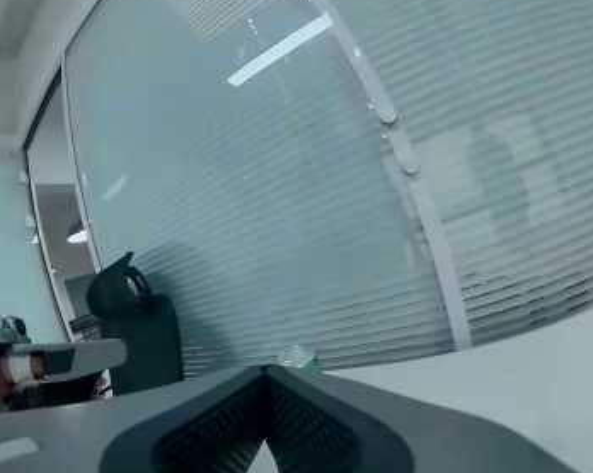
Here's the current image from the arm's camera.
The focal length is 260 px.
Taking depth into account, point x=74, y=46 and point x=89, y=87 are 16.0 inches apart.
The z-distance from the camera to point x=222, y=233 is 24.5 inches.
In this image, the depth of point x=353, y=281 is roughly 20.3 inches.
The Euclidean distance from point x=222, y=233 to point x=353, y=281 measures 13.2 inches.
